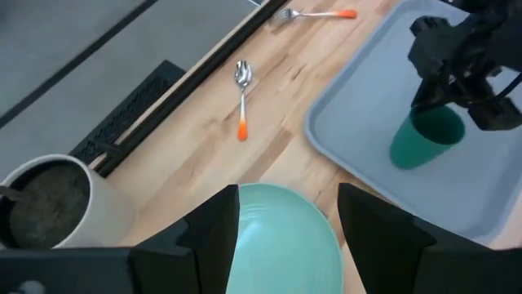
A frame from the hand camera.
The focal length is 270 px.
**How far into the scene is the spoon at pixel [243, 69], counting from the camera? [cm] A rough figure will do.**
Approximately 54 centimetres.

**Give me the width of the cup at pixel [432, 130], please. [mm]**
Approximately 72 millimetres.

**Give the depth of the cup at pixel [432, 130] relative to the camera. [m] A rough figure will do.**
Approximately 0.40 metres.

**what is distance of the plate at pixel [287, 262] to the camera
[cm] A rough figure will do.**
Approximately 41 centimetres.

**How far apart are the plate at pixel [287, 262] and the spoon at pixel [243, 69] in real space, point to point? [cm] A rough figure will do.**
Approximately 37 centimetres.

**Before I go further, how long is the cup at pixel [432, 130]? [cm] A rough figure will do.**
Approximately 12 centimetres.

